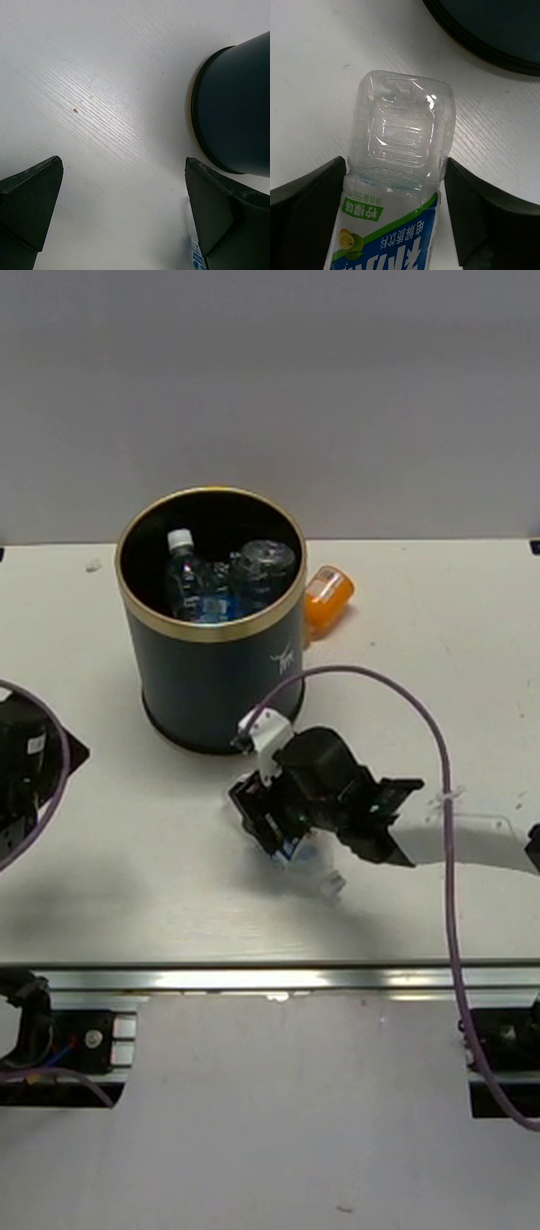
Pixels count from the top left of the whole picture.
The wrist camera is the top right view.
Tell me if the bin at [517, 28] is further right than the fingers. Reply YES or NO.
YES

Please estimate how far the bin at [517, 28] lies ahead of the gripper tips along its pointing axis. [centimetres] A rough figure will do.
5

